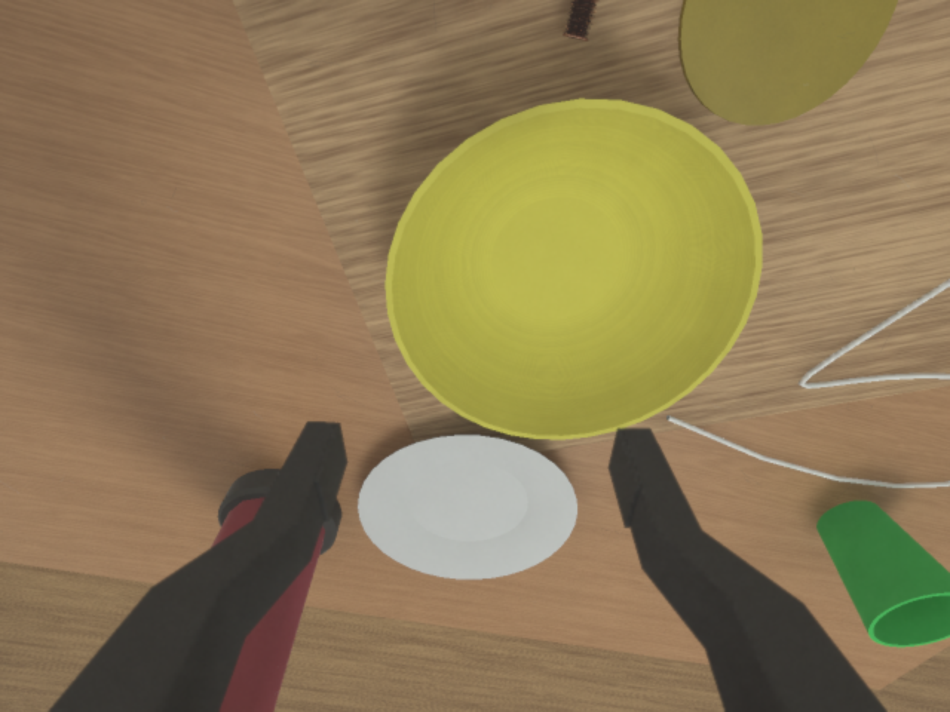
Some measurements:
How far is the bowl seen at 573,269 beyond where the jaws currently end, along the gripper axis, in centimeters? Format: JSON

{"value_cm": 16.7}

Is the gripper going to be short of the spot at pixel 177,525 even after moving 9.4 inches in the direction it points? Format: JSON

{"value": false}

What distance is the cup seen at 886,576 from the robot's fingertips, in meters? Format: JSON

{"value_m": 0.371}

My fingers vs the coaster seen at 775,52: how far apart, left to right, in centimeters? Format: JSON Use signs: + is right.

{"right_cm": 12.8}

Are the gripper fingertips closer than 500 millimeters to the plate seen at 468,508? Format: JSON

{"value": true}

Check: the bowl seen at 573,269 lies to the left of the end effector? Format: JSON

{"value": false}

